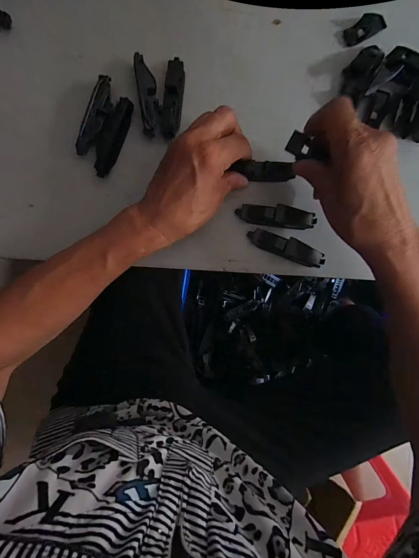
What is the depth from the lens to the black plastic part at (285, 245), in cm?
29.9
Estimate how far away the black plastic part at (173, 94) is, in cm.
29.5
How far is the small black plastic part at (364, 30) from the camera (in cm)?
30.1
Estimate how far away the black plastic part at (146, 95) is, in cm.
29.5
